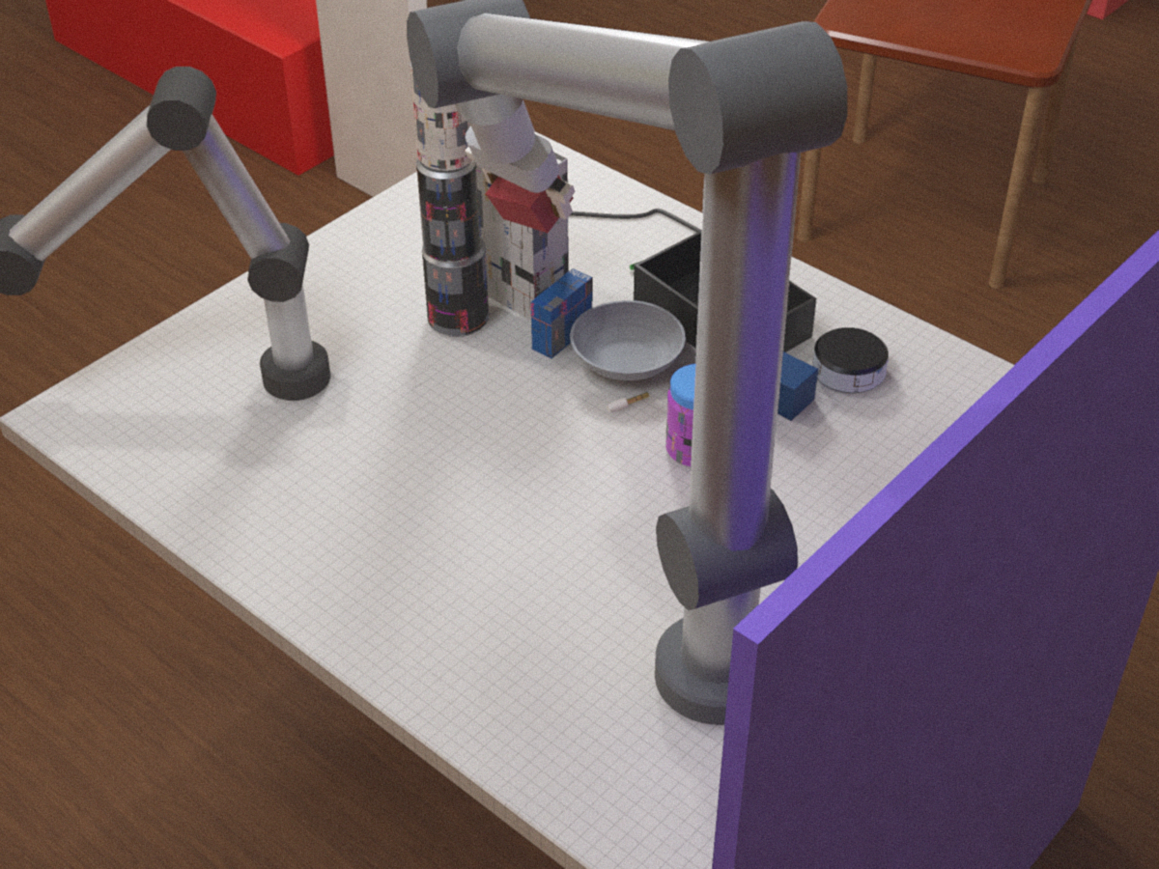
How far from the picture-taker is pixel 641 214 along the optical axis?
216.2 cm

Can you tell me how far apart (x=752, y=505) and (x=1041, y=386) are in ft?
0.847

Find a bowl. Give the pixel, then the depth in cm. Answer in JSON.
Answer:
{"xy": [627, 339], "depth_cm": 197.8}

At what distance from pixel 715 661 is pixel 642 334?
1.808ft

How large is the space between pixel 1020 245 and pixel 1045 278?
0.356ft

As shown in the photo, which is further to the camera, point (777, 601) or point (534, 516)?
point (534, 516)

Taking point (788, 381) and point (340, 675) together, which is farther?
point (788, 381)

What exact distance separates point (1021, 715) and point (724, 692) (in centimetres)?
40.5

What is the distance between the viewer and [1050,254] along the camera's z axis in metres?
3.237

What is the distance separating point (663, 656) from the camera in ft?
5.191

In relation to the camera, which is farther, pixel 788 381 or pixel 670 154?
pixel 670 154

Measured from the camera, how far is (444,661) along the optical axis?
5.324 feet

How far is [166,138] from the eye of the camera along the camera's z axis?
65.80 inches

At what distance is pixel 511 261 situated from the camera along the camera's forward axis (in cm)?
197.4

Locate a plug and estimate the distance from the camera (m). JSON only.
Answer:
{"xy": [625, 403], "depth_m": 1.886}

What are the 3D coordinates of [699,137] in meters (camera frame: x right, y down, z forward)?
(0.084, -0.208, 1.174)

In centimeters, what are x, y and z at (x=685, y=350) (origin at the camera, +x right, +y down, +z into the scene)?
(12.4, -9.9, 197.0)

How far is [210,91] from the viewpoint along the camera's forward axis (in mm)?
1689

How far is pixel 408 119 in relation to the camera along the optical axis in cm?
316.1
